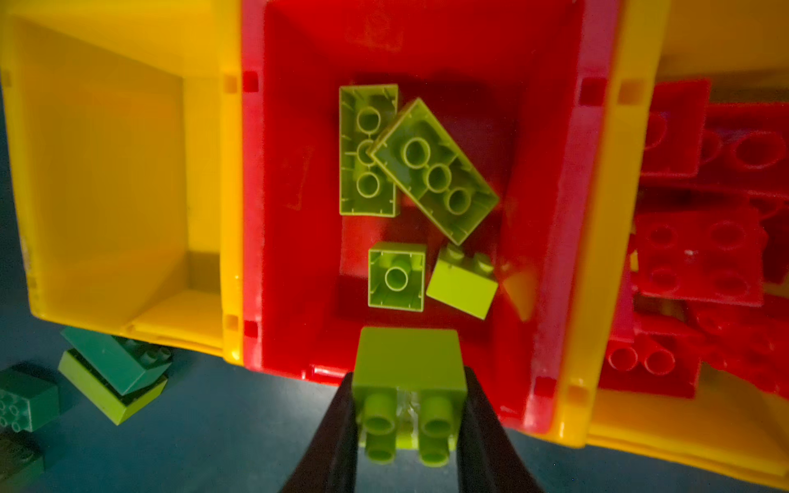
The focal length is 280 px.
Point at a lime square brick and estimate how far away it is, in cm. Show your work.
Location: (414, 149)
Edge pixels: (391, 123), (481, 222)
Size in the image = sqrt((481 - 391)^2 + (222 - 123)^2) = 134 px
Actual size ≈ 6.2 cm
Depth = focal length * actual size / size in the image = 280 * 6.2 / 134 = 13.0 cm
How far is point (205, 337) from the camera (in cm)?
16.2
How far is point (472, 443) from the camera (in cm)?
6.8
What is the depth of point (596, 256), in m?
0.085
